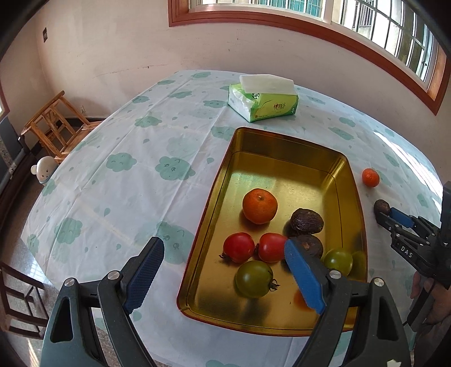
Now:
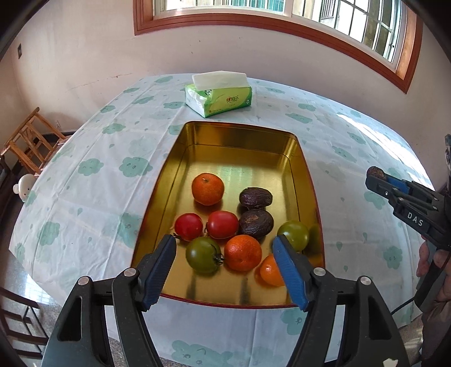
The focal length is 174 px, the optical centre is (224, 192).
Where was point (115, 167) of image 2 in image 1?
[151, 166]
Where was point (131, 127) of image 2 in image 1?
[168, 123]
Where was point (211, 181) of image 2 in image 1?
[267, 199]
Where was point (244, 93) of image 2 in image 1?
[291, 101]
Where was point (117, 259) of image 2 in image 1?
hidden
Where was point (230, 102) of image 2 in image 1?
[277, 108]
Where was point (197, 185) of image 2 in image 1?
[251, 202]
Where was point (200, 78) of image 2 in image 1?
[248, 80]
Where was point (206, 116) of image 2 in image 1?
[251, 121]
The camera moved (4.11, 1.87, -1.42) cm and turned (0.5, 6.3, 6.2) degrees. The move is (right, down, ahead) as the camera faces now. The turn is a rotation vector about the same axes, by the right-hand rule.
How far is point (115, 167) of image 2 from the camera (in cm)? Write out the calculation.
In image 1: (151, 166)
Lens distortion: too large to triangulate
Depth ≈ 25.4 cm
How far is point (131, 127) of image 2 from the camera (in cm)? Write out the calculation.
In image 1: (168, 123)
Lens distortion: too large to triangulate
Depth ≈ 32.6 cm
